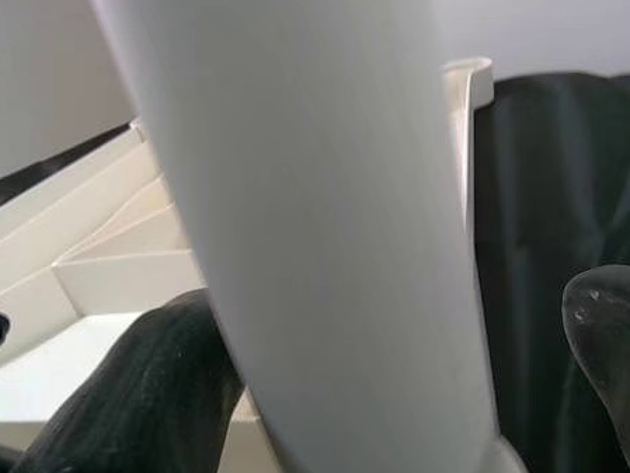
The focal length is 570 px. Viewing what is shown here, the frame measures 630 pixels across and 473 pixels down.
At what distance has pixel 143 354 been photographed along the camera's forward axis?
70mm

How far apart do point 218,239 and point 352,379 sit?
23 millimetres

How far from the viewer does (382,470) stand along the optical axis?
73 mm

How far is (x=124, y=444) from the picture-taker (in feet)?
0.201

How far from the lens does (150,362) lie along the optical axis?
6.9cm

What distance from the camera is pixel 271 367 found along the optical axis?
7.1 cm

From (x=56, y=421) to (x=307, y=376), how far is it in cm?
2.8

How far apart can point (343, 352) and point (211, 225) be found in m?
0.021

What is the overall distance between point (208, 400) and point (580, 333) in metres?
0.058

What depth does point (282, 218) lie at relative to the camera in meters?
0.061

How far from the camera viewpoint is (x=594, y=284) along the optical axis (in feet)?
0.282

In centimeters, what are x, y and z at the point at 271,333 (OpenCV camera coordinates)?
(-0.5, 1.2, 6.9)

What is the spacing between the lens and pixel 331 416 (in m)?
0.070

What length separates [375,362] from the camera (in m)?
0.068

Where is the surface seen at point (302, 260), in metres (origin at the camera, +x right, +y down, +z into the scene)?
(-0.001, 0.003, 0.063)

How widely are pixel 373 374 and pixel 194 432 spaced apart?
23 mm

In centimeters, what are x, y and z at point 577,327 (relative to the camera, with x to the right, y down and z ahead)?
(4.3, 1.5, 8.8)
